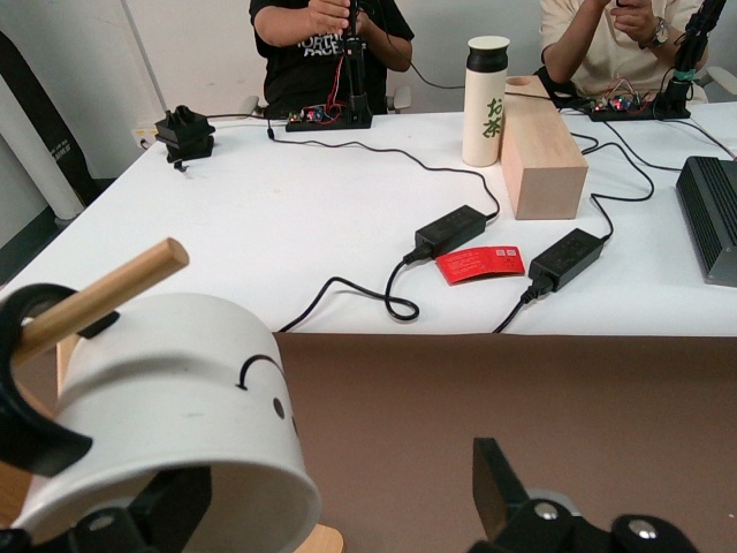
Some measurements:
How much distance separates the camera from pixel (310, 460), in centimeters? 42.6 cm.
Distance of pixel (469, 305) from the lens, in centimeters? 57.7 cm.
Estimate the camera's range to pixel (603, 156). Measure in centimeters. 84.4 cm.
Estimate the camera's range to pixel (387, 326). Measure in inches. 22.1 in.
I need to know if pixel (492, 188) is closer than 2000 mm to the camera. Yes.
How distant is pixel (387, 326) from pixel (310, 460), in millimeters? 194 mm.
